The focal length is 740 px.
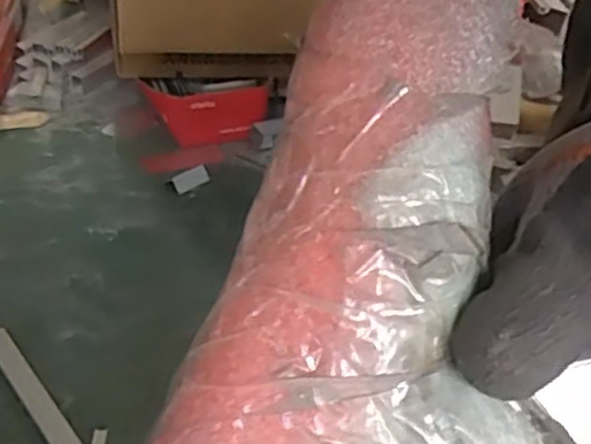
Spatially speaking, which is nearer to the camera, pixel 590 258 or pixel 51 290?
pixel 590 258

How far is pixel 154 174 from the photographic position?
1316mm

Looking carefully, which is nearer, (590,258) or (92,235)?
(590,258)

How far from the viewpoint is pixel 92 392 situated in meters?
0.94

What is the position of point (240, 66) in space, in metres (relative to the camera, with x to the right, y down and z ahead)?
(-0.103, -0.293, 1.388)

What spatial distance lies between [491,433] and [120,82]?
1.43 m

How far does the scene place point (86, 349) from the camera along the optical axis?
988mm

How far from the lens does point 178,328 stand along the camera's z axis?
103.2 centimetres

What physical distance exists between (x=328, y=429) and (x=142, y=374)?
2.821 ft

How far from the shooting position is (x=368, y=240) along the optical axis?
0.525ft

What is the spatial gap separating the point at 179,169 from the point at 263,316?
1207mm

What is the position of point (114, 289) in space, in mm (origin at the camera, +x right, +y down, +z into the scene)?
(-267, 99, 1082)

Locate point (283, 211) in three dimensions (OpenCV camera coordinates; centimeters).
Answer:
(-0.3, -0.2, 16.7)

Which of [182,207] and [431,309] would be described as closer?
[431,309]

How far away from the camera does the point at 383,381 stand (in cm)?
15.6

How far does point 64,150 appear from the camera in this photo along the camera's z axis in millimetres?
1338

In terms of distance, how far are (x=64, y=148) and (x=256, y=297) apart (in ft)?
4.13

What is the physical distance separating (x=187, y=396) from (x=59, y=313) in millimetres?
923

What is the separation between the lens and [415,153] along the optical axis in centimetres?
16.5

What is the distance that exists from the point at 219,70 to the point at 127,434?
0.73 meters

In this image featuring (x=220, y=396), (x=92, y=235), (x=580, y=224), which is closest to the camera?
(x=220, y=396)

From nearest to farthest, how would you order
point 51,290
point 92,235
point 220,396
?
point 220,396, point 51,290, point 92,235

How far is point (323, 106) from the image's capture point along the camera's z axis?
168 millimetres
